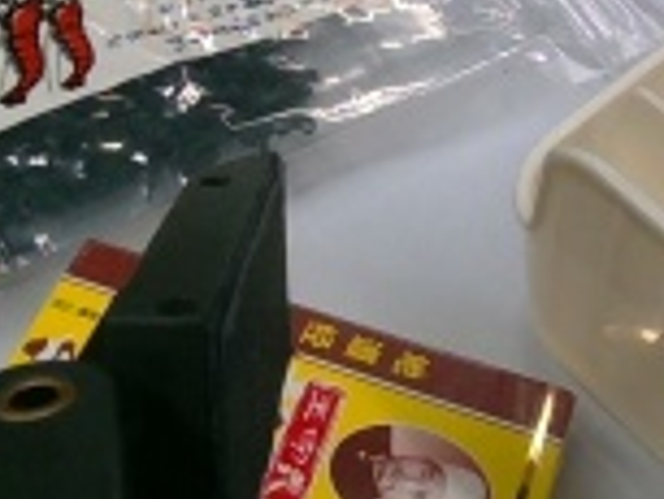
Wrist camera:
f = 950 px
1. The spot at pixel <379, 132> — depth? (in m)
~0.270 m
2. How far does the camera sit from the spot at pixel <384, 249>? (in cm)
~25.1 cm
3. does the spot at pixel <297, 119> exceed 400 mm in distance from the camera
no
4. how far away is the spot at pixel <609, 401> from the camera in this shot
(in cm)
~21.3 cm
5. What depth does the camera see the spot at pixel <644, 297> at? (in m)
~0.162 m
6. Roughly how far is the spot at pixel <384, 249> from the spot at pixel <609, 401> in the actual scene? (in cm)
~7.1 cm
